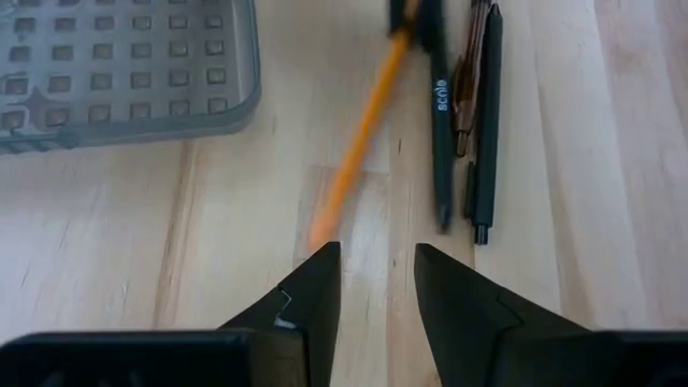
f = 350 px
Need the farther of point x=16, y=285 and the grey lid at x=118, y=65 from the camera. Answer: grey lid at x=118, y=65
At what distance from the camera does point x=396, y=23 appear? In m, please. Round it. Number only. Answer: 0.20
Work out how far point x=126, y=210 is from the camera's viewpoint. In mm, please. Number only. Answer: 153
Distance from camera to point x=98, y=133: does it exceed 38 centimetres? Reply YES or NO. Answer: NO.
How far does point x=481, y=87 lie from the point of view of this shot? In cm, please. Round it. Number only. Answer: 19
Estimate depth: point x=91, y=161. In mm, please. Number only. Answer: 156
